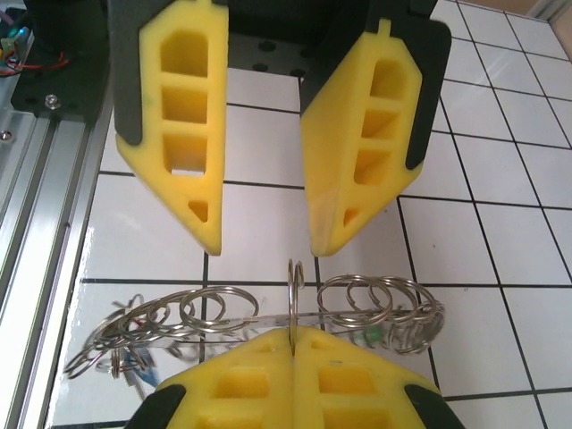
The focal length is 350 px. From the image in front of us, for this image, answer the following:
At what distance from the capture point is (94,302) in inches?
10.53

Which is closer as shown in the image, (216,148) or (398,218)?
(216,148)

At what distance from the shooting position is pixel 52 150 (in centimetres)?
31.3

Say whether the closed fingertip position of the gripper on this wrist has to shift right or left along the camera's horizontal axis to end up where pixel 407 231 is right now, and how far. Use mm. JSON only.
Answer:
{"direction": "right", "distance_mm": 124}

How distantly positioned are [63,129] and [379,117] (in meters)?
0.329

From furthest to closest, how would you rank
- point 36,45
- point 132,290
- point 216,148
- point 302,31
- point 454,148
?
point 454,148 > point 36,45 > point 132,290 > point 302,31 > point 216,148

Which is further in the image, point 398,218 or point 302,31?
point 398,218

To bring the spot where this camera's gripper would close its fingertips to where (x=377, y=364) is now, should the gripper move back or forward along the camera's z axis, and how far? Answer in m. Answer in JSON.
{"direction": "back", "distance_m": 0.023}

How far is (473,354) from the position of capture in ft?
1.061

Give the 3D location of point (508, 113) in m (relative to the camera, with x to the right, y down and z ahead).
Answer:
(0.319, -0.149, 0.499)

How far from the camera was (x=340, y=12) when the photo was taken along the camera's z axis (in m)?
0.109

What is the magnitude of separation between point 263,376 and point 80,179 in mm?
303

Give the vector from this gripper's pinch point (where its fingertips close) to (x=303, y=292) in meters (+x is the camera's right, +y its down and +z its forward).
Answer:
(0.013, 0.031, 0.218)

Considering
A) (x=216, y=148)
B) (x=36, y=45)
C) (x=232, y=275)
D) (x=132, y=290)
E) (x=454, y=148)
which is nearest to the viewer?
(x=216, y=148)

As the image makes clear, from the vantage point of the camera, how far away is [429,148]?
428mm

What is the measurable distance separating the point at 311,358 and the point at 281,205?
0.275 metres

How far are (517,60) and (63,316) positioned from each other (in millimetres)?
706

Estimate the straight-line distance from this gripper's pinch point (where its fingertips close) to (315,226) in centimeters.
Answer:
3.9

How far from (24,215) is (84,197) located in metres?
0.046

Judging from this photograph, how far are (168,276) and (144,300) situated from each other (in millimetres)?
26

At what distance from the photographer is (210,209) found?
0.092m

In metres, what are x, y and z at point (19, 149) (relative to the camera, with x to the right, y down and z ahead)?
(-0.233, -0.060, 0.305)

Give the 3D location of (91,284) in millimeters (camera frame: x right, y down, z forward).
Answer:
(-151, 52, 273)

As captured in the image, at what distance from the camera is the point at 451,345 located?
0.322m

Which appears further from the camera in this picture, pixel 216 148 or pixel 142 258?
pixel 142 258

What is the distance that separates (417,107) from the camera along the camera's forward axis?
9.9 cm

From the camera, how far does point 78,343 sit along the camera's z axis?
253 mm
